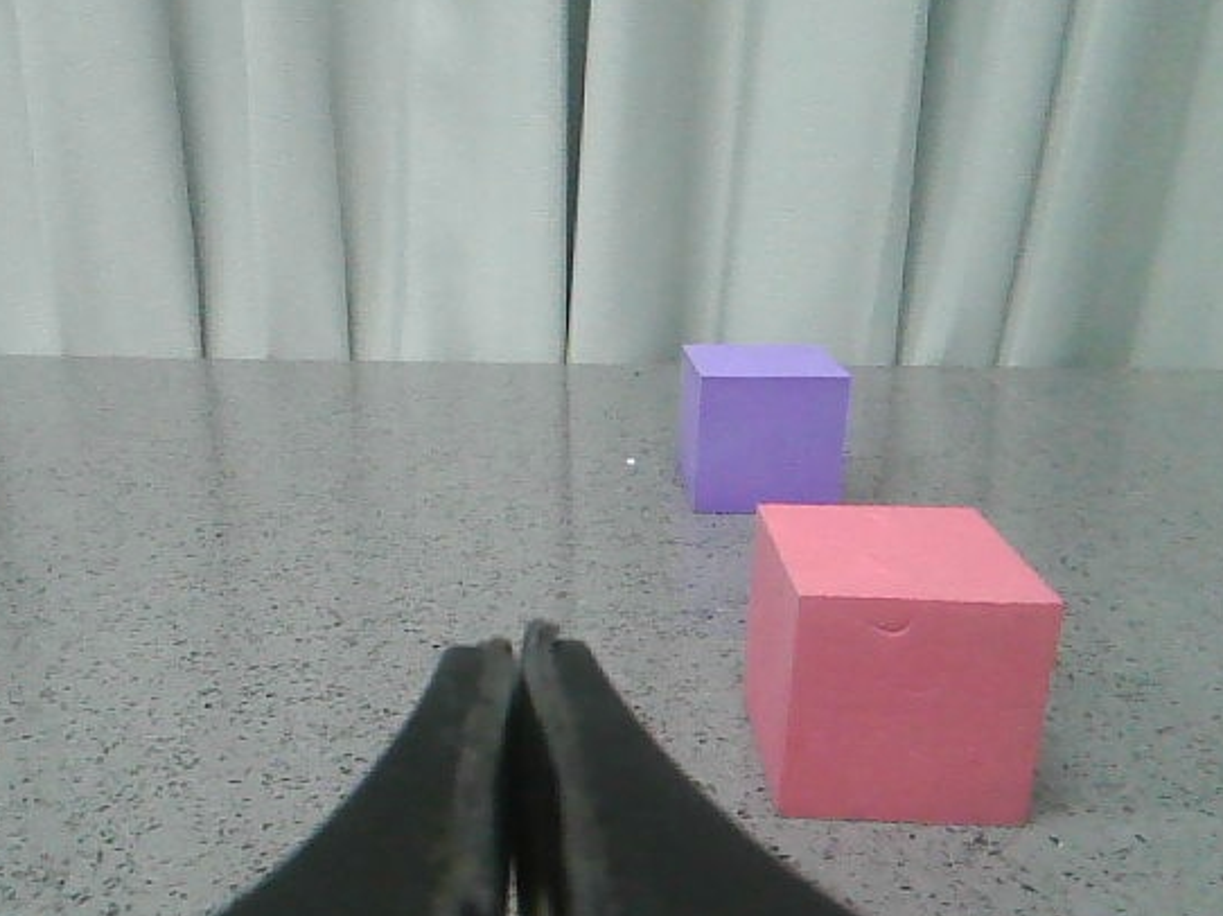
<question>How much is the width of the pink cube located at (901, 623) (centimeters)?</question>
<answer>7.7 cm</answer>
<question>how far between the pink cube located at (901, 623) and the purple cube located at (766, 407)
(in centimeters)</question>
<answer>20.9 cm</answer>
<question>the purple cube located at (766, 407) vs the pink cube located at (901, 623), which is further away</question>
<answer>the purple cube</answer>
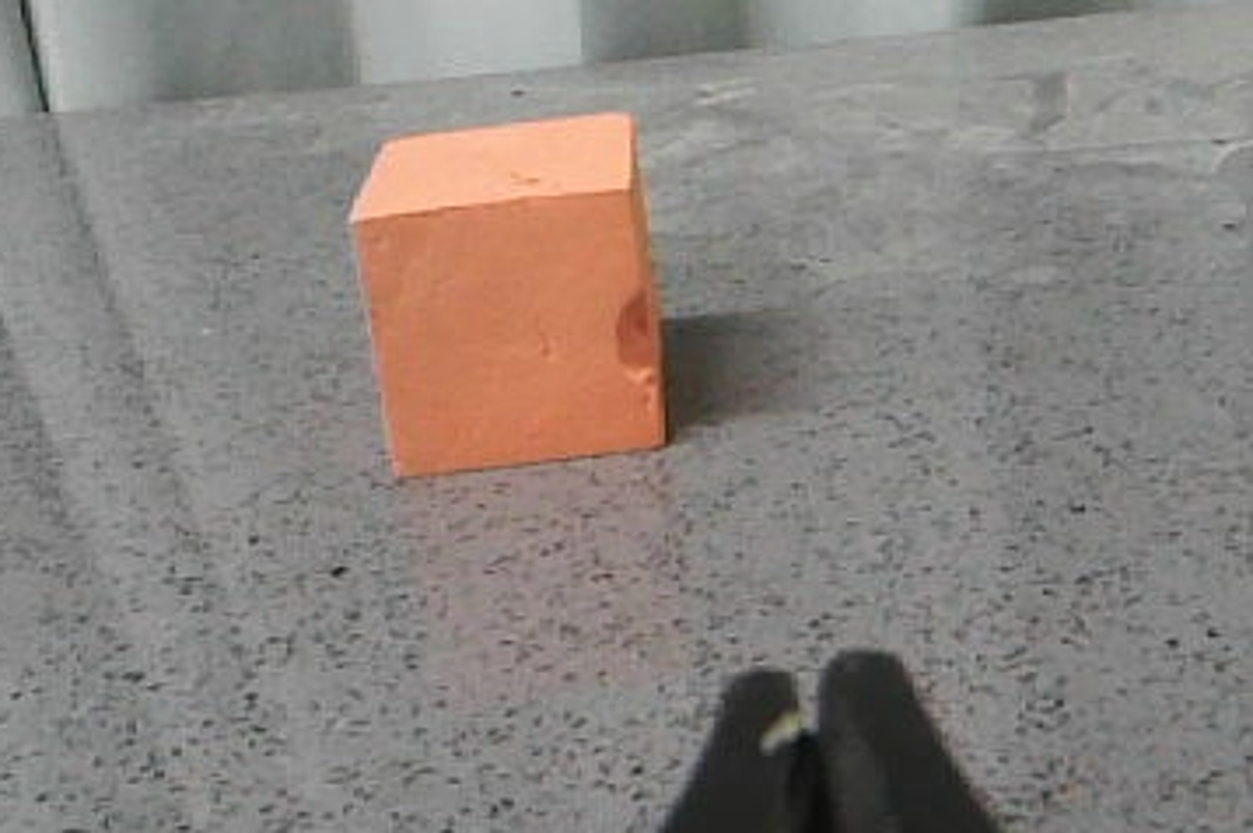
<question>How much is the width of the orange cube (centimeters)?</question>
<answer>6.1 cm</answer>
